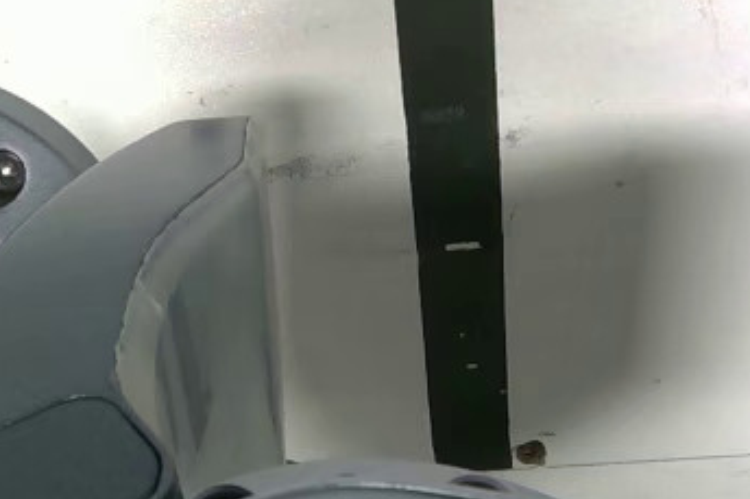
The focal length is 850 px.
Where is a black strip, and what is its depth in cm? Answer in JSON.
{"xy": [450, 171], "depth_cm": 19.1}
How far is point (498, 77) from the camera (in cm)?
18.2
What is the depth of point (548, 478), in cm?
22.6
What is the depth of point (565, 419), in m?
0.218
